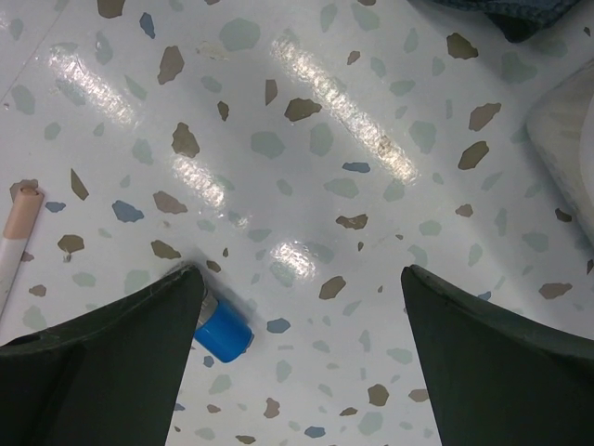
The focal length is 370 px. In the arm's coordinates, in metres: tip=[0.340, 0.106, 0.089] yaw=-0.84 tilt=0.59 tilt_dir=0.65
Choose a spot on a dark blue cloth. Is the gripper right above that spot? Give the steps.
Dark blue cloth: pixel (539, 14)
Spot straight below the gripper: (294, 221)
Error right in the picture ≈ 0.102 m
Error up in the picture ≈ 0.103 m
Picture right, in the arm's axes = (cos(yaw), sin(yaw)) = (cos(-0.84), sin(-0.84)) = (0.667, -0.745)
Picture up, in the arm's axes = (-sin(yaw), cos(yaw)) = (0.745, 0.667)
Move = error right × picture right + error up × picture up = 0.102 × (0.667, -0.745) + 0.103 × (0.745, 0.667) = (0.145, -0.007) m
New position = tip + move = (0.340, 0.106) + (0.145, -0.007) = (0.485, 0.099) m
Distance to move = √(0.145² + (-0.007)²) = 0.145 m
Lined up (within 0.02 m)? 0.145 ≥ 0.02, so no
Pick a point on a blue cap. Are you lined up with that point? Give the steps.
Blue cap: pixel (224, 334)
Spot straight below the gripper: (294, 221)
Error right in the picture ≈ -0.044 m
Error up in the picture ≈ -0.065 m
Picture right, in the arm's axes = (cos(yaw), sin(yaw)) = (cos(-0.84), sin(-0.84)) = (0.667, -0.745)
Picture up, in the arm's axes = (-sin(yaw), cos(yaw)) = (0.745, 0.667)
Move = error right × picture right + error up × picture up = -0.044 × (0.667, -0.745) + (-0.065) × (0.745, 0.667) = (-0.078, -0.011) m
New position = tip + move = (0.340, 0.106) + (-0.078, -0.011) = (0.262, 0.095) m
Distance to move = √((-0.078)² + (-0.011)²) = 0.079 m
Lined up (within 0.02 m)? 0.079 ≥ 0.02, so no
